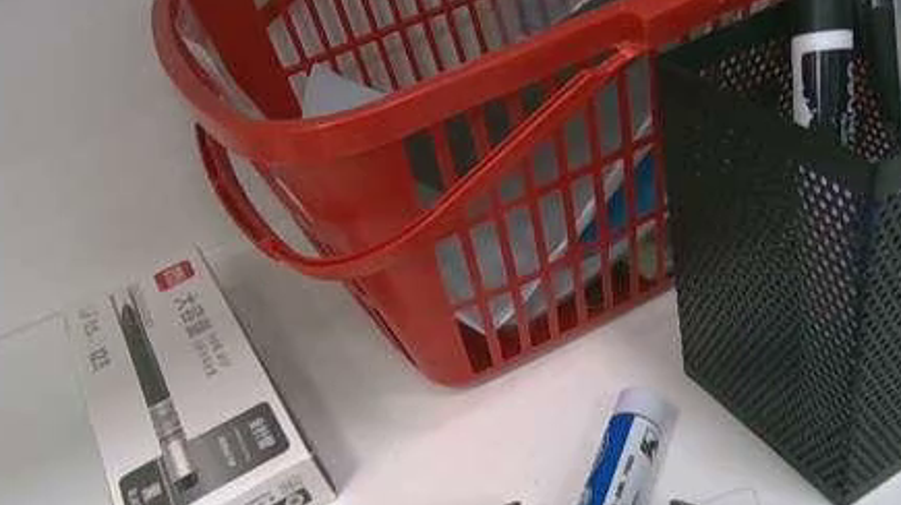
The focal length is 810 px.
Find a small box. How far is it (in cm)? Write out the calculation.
Position in the image: (210, 466)
Edge pixels: (104, 461), (264, 370)
Size in the image = √((264 - 104)² + (461 - 370)²) = 184 px
Physical size ≈ 5.6 cm
Depth = focal length × physical size / size in the image = 810 × 5.6 / 184 = 24.7 cm
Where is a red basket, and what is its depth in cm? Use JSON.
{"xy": [473, 236], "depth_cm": 23.3}
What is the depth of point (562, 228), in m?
0.249
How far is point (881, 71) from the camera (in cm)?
21.1
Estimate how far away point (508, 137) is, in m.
0.200
